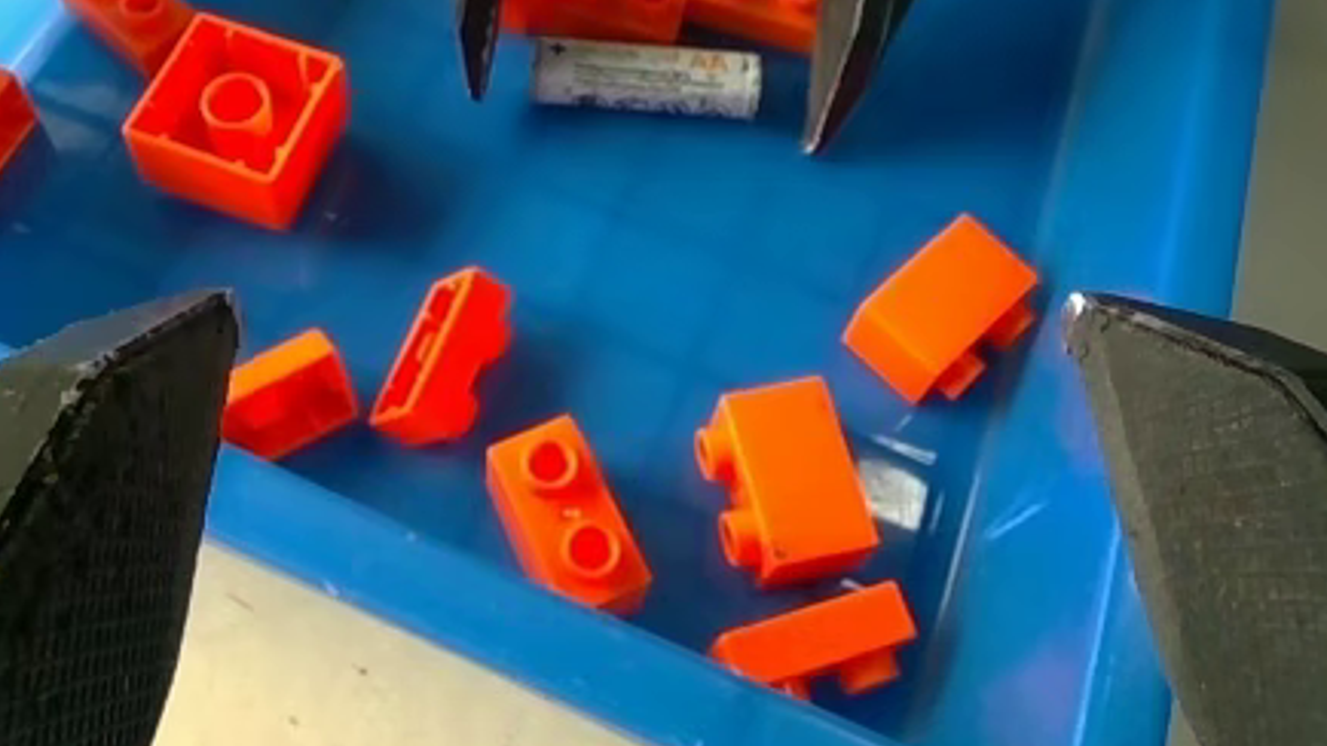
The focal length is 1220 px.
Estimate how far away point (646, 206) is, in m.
0.24
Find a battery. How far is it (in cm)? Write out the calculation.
Location: (579, 74)
Edge pixels: (532, 70), (758, 86)
Size in the image = sqrt((758 - 532)^2 + (86 - 70)^2) = 227 px
Real size ≈ 4.5 cm
Distance = focal length * real size / size in the image = 1220 * 4.5 / 227 = 24.2 cm
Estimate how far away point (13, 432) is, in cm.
6.9
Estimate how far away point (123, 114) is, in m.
0.24
